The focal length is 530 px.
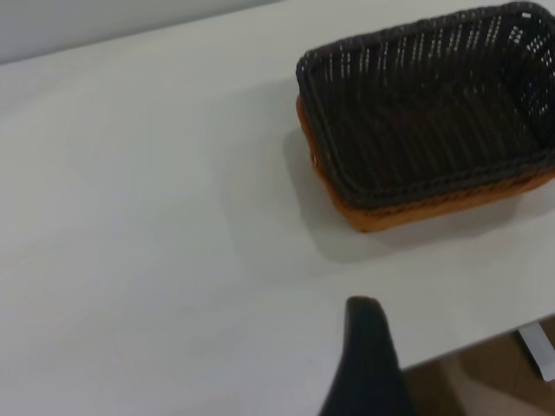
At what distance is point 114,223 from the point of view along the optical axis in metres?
0.629

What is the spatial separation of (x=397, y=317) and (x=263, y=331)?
14.2cm

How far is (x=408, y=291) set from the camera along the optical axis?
577mm

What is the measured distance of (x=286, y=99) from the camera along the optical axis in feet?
2.417

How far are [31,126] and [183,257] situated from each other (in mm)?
292

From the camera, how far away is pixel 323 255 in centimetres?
60.5

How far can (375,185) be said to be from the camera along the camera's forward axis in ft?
2.024

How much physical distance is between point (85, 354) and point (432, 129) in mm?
471

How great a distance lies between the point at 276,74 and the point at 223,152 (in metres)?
0.155

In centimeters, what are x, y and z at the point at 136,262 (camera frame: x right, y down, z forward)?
(-16.5, 5.4, 60.1)

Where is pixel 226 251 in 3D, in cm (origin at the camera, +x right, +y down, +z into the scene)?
(-6.5, 4.3, 60.8)

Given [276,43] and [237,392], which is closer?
[237,392]

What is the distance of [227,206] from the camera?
25.30 inches

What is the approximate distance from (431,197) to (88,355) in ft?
1.241

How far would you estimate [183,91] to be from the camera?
74.2 cm

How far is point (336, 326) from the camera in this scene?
55.8cm

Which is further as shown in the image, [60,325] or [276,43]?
[276,43]

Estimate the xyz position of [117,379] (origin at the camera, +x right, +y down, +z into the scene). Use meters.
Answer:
(-0.163, 0.163, 0.527)

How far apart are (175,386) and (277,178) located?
276 millimetres

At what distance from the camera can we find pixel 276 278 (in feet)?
1.932
